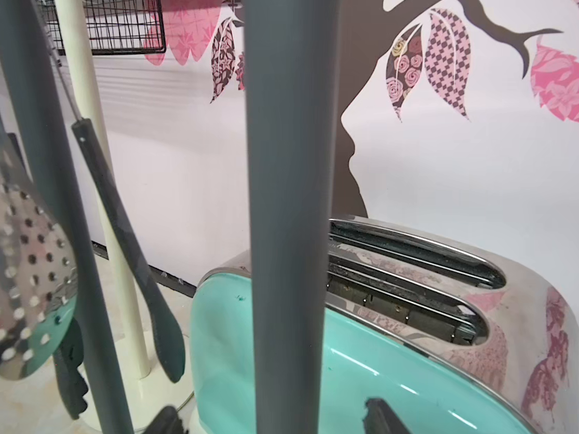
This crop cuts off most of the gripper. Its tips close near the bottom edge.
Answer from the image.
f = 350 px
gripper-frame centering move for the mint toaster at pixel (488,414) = right by 9.3 cm, then down by 4.9 cm
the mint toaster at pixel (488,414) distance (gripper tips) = 11.2 cm
